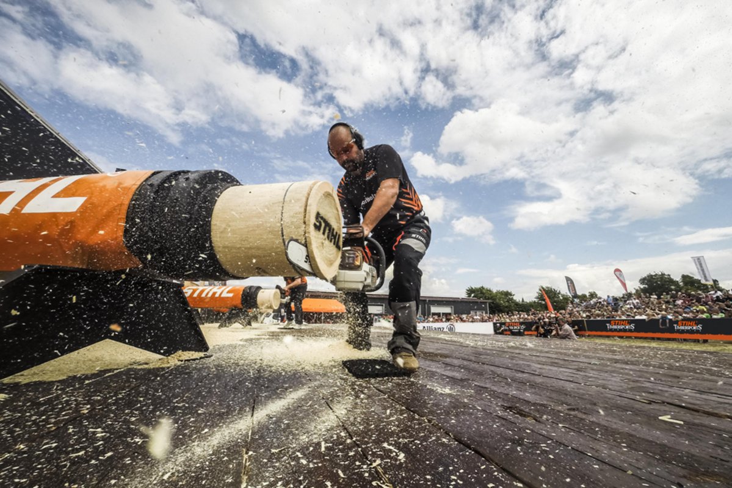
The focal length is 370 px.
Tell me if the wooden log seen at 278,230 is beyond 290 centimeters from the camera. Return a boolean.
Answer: false
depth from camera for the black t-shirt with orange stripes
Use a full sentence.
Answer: Seen from the camera, the black t-shirt with orange stripes lies at a depth of 242 centimeters.
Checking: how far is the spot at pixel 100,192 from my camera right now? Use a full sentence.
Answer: The z-distance from the camera to the spot at pixel 100,192 is 144 centimeters.
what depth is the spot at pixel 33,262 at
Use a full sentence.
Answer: The distance from the camera to the spot at pixel 33,262 is 141 centimeters.
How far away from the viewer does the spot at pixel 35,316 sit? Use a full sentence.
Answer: Seen from the camera, the spot at pixel 35,316 lies at a depth of 142 centimeters.
